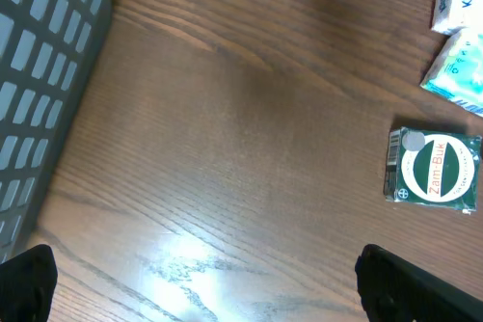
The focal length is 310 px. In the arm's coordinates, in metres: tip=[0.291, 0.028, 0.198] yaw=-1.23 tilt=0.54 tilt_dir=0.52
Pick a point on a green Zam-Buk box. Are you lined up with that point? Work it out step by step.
Green Zam-Buk box: at (433, 157)
Where the gripper would land: (224, 205)
Offset right in the image: about 0.173 m
Offset up in the image: about 0.045 m
Image right, in the arm's axes = (cos(yaw), sin(yaw)) = (cos(-1.23), sin(-1.23)) = (0.334, -0.942)
Image up, in the arm's axes = (-sin(yaw), cos(yaw)) = (0.942, 0.334)
Move = offset right * image right + offset up * image up = 0.173 * (0.334, -0.942) + 0.045 * (0.942, 0.334) = (0.100, -0.148) m
Goal = tip + move = (0.291, 0.028) + (0.100, -0.148) = (0.391, -0.120) m
Distance to move = sqrt(0.100^2 + (-0.148)^2) = 0.179 m
Lined up (within 0.02 m)? 0.179 >= 0.02, so no
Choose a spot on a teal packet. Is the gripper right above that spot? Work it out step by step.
Teal packet: at (467, 76)
Where the gripper would land: (224, 205)
Offset right in the image: about 0.198 m
Offset up in the image: about 0.110 m
Image right, in the arm's axes = (cos(yaw), sin(yaw)) = (cos(-1.23), sin(-1.23)) = (0.334, -0.942)
Image up, in the arm's axes = (-sin(yaw), cos(yaw)) = (0.942, 0.334)
Move = offset right * image right + offset up * image up = 0.198 * (0.334, -0.942) + 0.110 * (0.942, 0.334) = (0.170, -0.150) m
Goal = tip + move = (0.291, 0.028) + (0.170, -0.150) = (0.461, -0.122) m
Distance to move = sqrt(0.170^2 + (-0.150)^2) = 0.227 m
Lined up (within 0.02 m)? 0.227 >= 0.02, so no
